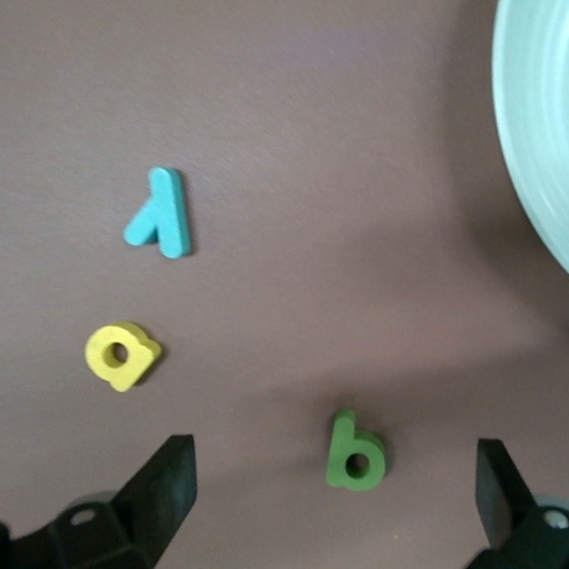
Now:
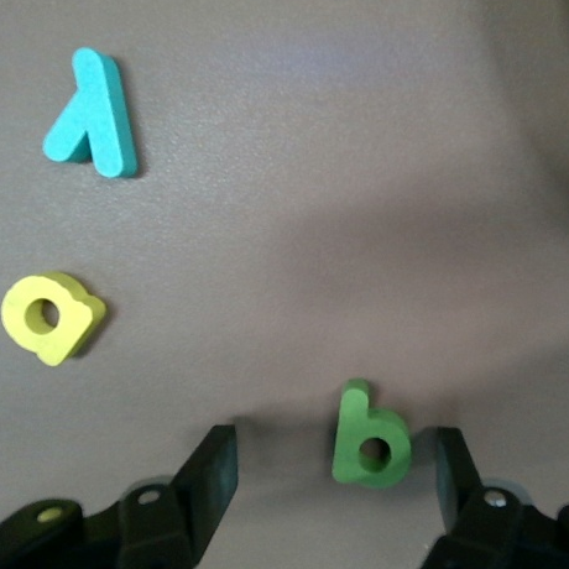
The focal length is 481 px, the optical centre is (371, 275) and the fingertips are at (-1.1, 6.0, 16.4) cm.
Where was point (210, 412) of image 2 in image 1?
[235, 429]
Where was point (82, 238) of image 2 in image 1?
[148, 299]
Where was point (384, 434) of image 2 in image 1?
[365, 451]
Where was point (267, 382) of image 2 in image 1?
[278, 408]
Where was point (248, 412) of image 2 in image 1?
[261, 427]
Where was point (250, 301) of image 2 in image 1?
[267, 346]
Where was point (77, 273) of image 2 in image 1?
[142, 324]
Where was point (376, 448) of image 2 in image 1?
[359, 461]
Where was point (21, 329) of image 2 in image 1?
[99, 364]
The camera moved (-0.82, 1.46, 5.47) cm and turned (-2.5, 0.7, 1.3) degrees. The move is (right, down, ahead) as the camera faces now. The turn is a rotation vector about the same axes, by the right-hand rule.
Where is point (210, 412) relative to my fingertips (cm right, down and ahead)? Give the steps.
Match in image 1: (235, 429)
Lens distortion: small
Corrected for the turn = (235, 429) rotated by (2.5, -0.7, -1.3) degrees = (234, 410)
Shift in x = 234 - 210 = 24 px
Pixels from centre = 234 - 371 = -137 px
Depth = (focal length × move right - pixels from centre × move ahead) / shift = (481 × (-0.82) - (-137) × 5.47) / 24 = (-394.42 - (-749.39)) / 24 = 354.97 / 24 = 14.8 cm
Right of the camera = (x - centre x) × depth / focal length = (210 - 371) × 14.8 / 481 = -5.0 cm
Down from the camera = (y - centre y) × depth / focal length = (412 - 275) × 14.8 / 481 = 4.2 cm
From the fingertips = (right, down, depth) - fingertips = (-5.0, 4.2, 14.8) - (-1.1, 6.0, 16.4) = (-3.9, -1.8, -1.6) cm
If I closed now, would that point be between the fingertips? no
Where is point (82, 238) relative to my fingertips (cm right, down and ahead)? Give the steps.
Match in image 1: (148, 299)
Lens distortion: small
Corrected for the turn = (148, 299) rotated by (2.5, -0.7, -1.3) degrees = (142, 283)
Shift in x = 142 - 82 = 60 px
Pixels from centre = 142 - 371 = -229 px
Depth = (focal length × move right - pixels from centre × move ahead) / shift = (481 × (-0.82) - (-229) × 5.47) / 60 = (-394.42 - (-1252.63)) / 60 = 858.21 / 60 = 14.3 cm
Right of the camera = (x - centre x) × depth / focal length = (82 - 371) × 14.3 / 481 = -8.6 cm
Down from the camera = (y - centre y) × depth / focal length = (238 - 275) × 14.3 / 481 = -1.1 cm
From the fingertips = (right, down, depth) - fingertips = (-8.6, -1.1, 14.3) - (-1.1, 6.0, 16.4) = (-7.5, -7.1, -2.1) cm
If I closed now, would that point be between the fingertips? no
